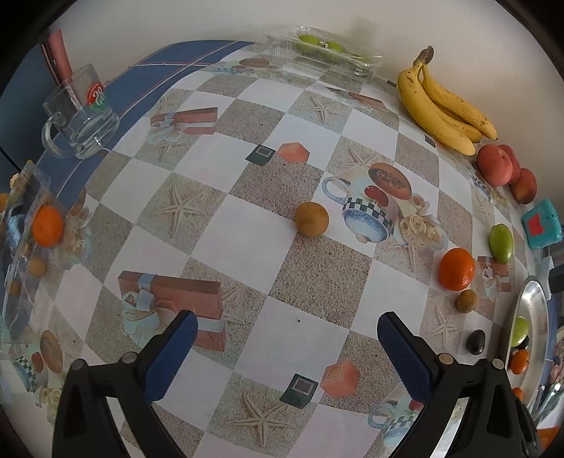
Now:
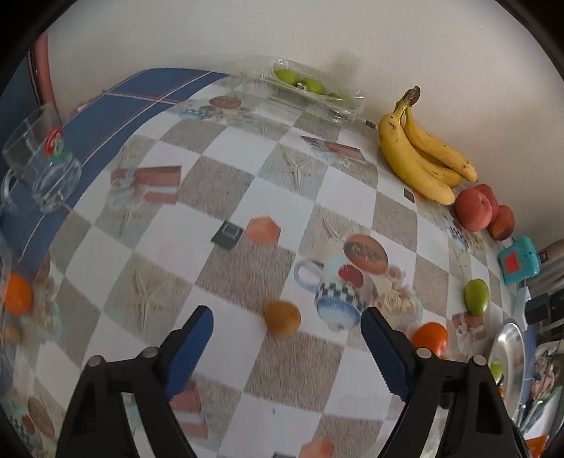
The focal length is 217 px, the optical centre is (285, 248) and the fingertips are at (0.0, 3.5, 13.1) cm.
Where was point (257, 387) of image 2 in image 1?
[282, 291]
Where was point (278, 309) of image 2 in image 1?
[307, 209]
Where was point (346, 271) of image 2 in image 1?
[371, 190]
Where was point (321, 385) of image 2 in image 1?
[349, 296]
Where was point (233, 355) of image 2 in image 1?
[261, 256]
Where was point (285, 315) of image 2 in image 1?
[314, 212]
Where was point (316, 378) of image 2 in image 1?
[343, 287]
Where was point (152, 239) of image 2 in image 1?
[190, 161]
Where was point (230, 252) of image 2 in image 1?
[262, 167]
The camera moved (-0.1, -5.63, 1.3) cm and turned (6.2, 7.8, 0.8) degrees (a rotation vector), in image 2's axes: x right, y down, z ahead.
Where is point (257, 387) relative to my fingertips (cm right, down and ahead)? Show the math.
Same point in image 1: (282, 291)
Lens distortion: too large to triangulate
Estimated depth ≈ 13.8 cm
Right of the camera ≈ -2.1 cm
Down from the camera ≈ 10.4 cm
From the fingertips = (right, down, depth) - fingertips = (-2.1, 10.4, 13.8) - (0.0, 3.5, 13.1) = (-2.1, 6.9, 0.7) cm
If I closed now, would that point be between the fingertips? no
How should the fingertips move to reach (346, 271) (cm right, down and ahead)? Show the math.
Same point in image 1: (371, 190)
Lens distortion: too large to triangulate
Estimated depth ≈ 19.6 cm
Right of the camera ≈ 5.7 cm
Down from the camera ≈ 2.1 cm
From the fingertips = (right, down, depth) - fingertips = (5.7, 2.1, 19.6) - (0.0, 3.5, 13.1) = (5.7, -1.4, 6.5) cm
If I closed now, would that point be between the fingertips? no
